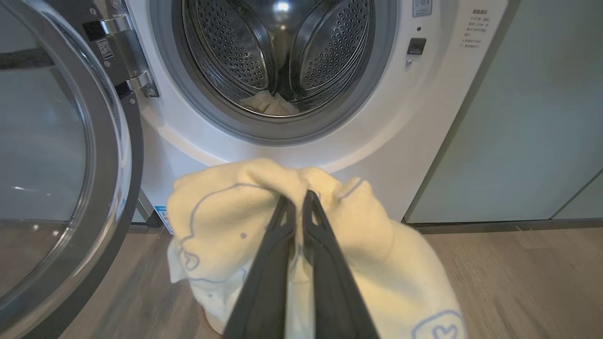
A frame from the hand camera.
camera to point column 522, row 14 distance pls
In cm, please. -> 27.7 centimetres
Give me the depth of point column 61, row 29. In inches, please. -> 6.2 inches
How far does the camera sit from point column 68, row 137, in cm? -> 25.1 centimetres
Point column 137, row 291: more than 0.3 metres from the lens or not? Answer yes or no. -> yes
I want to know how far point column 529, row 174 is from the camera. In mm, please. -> 476 millimetres
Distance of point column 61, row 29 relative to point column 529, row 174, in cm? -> 75.6 centimetres
